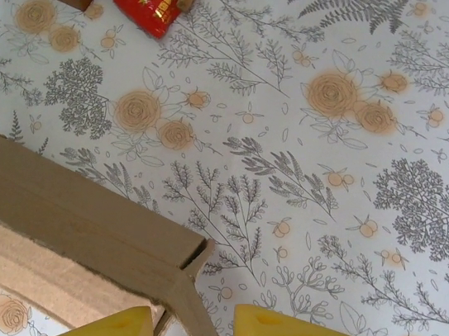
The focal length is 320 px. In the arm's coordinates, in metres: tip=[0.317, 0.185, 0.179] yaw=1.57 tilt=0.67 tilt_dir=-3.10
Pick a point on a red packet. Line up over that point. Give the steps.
Red packet: pixel (154, 12)
Going straight down, the gripper lands at: (198, 291)
Offset right in the picture ≈ -0.033 m
Offset up in the picture ≈ 0.243 m
Picture right, in the arm's axes = (cos(yaw), sin(yaw)) = (cos(1.57), sin(1.57)) = (0.001, 1.000)
Picture up, in the arm's axes = (-sin(yaw), cos(yaw)) = (-1.000, 0.001)
Move = offset right · picture right + offset up · picture up = -0.033 · (0.001, 1.000) + 0.243 · (-1.000, 0.001) = (-0.243, -0.033) m
Target = tip + move = (0.317, 0.185) + (-0.243, -0.033) = (0.074, 0.152) m
Length of the move = √((-0.243)² + (-0.033)²) = 0.245 m
Lined up before the move (within 0.02 m)? 0.245 ≥ 0.02, so no
